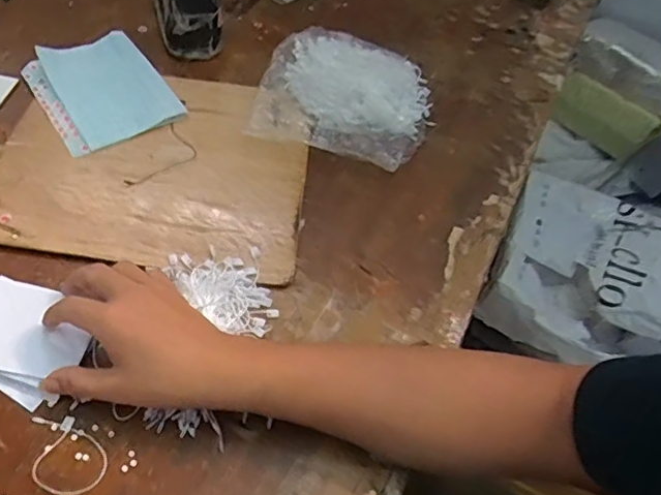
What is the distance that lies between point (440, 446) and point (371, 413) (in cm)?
4.6

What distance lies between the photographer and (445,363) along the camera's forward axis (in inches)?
15.72

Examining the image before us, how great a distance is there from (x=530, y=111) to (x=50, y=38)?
21.37 inches

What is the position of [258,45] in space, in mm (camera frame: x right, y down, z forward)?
(-86, -240, 684)

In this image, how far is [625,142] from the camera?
122.9 centimetres

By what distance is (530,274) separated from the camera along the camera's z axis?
0.872 metres

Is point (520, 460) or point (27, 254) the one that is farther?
point (27, 254)

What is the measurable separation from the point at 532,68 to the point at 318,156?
0.324 meters

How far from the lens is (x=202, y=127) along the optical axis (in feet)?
1.872

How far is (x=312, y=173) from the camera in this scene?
0.553 m

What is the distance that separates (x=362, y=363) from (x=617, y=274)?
1.949 feet

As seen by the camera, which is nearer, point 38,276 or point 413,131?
point 38,276

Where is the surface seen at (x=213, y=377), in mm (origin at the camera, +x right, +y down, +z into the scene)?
(-75, 83, 371)

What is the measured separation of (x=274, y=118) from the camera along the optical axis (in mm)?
574

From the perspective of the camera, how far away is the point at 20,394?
1.285ft

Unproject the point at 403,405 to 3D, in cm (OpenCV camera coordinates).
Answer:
(4.4, 9.8, 37.7)

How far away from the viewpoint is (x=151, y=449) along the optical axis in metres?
0.388

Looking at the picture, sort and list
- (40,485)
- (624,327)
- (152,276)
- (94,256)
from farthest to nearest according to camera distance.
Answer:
1. (624,327)
2. (94,256)
3. (152,276)
4. (40,485)

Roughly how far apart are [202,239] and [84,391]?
16.3 cm

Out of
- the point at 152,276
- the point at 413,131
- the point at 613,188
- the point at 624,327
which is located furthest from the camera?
the point at 613,188

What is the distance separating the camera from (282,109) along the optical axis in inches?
22.93

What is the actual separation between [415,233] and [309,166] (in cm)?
11.4
